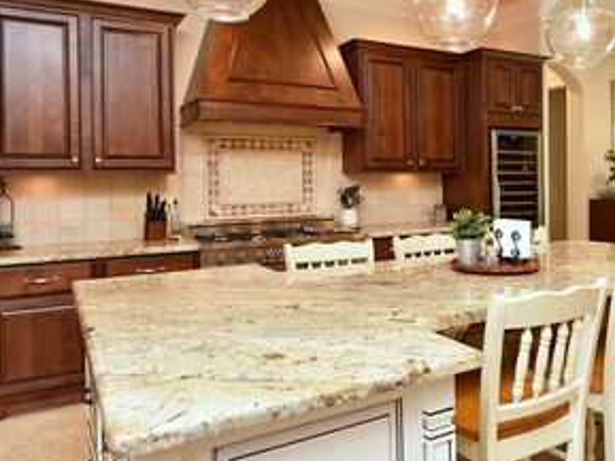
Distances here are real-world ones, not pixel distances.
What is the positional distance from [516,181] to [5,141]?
3479 mm

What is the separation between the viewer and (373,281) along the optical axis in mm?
2210

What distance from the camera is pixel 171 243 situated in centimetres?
379

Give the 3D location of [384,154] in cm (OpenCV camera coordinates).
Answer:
(60, -58, 443)

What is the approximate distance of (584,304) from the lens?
1509 millimetres

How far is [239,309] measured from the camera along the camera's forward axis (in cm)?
181

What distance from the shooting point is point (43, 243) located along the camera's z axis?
396 cm

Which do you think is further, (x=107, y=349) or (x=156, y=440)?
(x=107, y=349)

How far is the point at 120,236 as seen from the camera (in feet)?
13.6

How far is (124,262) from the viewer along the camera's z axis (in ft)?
11.8

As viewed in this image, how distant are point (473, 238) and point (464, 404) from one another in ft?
2.85

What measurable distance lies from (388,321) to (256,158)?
9.93 ft

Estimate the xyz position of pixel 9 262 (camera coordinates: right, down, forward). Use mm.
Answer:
(-1479, 151, 3345)

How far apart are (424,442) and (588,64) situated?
241 centimetres

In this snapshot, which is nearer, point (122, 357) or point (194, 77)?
point (122, 357)

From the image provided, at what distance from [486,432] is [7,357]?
2746mm

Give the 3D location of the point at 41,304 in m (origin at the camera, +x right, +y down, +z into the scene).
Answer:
(-1.37, 0.38, 3.45)

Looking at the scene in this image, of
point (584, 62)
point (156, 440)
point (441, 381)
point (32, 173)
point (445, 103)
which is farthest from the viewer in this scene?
point (445, 103)

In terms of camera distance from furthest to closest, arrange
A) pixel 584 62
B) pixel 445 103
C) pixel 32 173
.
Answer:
1. pixel 445 103
2. pixel 32 173
3. pixel 584 62

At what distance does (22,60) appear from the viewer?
3.55m

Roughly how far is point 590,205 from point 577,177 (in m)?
0.34

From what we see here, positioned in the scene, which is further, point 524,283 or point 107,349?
point 524,283

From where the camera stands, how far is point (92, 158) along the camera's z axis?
372 centimetres
